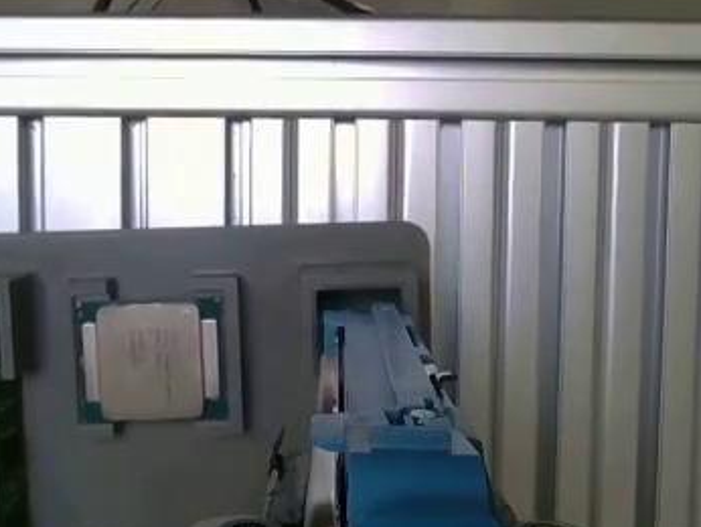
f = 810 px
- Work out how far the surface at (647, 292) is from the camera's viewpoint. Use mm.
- The depth is 314 millimetres.
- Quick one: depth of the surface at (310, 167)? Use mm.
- Roughly 301 millimetres.
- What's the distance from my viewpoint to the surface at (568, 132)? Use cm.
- 30.7 centimetres from the camera.
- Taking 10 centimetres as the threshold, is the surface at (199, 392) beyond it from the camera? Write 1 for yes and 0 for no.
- 1
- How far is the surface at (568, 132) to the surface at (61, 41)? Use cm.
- About 19.3 centimetres.
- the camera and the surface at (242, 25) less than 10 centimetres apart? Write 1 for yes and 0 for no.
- 0
